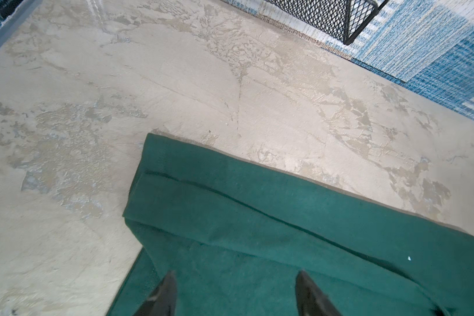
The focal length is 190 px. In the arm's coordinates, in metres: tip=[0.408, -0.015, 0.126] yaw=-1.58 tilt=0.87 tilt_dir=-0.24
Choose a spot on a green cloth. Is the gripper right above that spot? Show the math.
Green cloth: at (230, 222)
Spot straight below the gripper: (204, 265)
Offset right in the picture ≈ 0.025 m
Offset up in the picture ≈ 0.039 m
Picture right, in the arm's axes = (cos(yaw), sin(yaw)) = (cos(-1.58), sin(-1.58)) = (-0.009, -1.000)
Picture up, in the arm's axes = (-sin(yaw), cos(yaw)) = (1.000, -0.009)
Move = offset right · picture right + offset up · picture up = 0.025 · (-0.009, -1.000) + 0.039 · (1.000, -0.009) = (0.039, -0.025) m
Goal = tip + move = (0.408, -0.015) + (0.039, -0.025) = (0.447, -0.040) m
Distance to move = √(0.039² + (-0.025)²) = 0.046 m
Lined up (within 0.02 m)? 0.046 ≥ 0.02, so no
